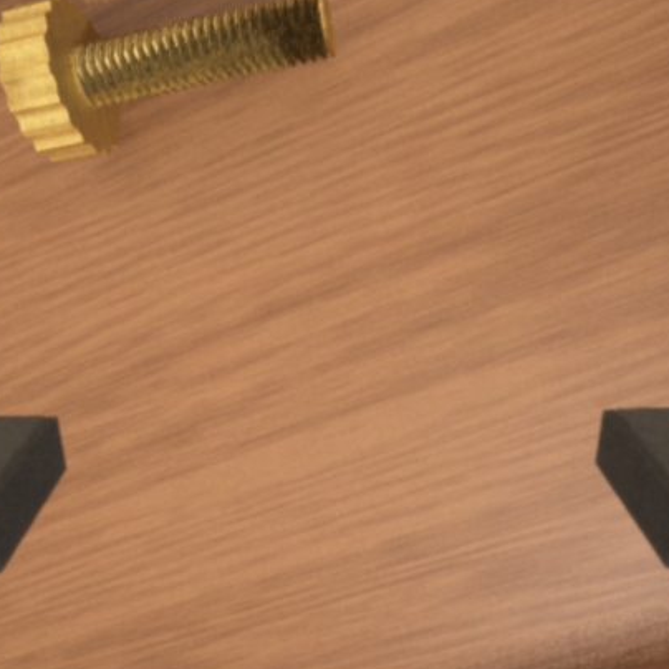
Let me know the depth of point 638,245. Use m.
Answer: About 0.233 meters.
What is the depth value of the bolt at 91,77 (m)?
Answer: About 0.222 meters.
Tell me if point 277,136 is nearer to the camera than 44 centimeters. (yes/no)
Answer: Yes.
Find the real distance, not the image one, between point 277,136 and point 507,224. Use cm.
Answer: About 8.3 centimeters.
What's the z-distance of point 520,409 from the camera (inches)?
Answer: About 9.6 inches.
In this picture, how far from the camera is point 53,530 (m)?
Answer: About 0.273 meters.
